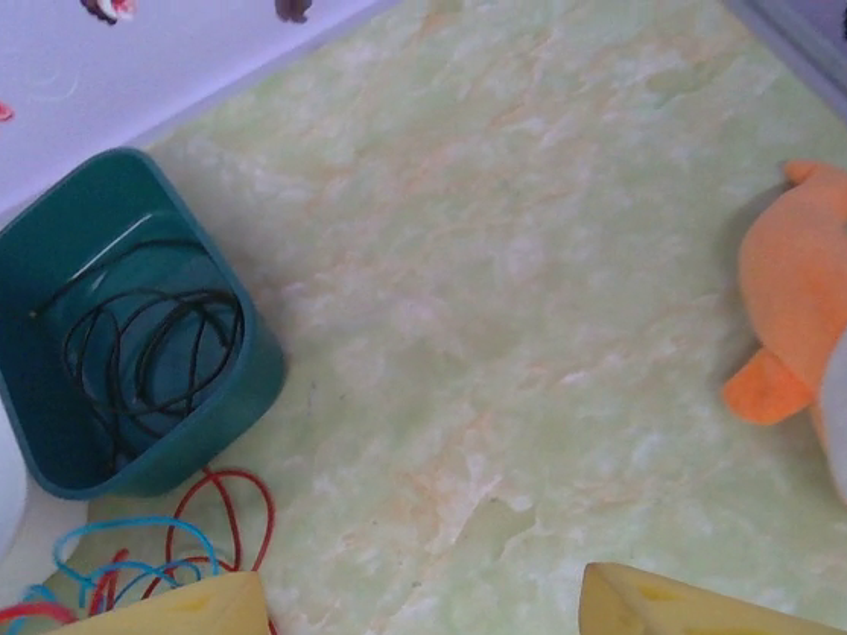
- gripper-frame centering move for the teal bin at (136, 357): Left: 0.205 metres; down: 0.104 metres
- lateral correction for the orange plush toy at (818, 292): Right
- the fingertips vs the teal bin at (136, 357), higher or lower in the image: Lower
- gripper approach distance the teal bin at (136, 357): 0.327 metres
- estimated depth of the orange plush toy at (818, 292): 0.254 metres
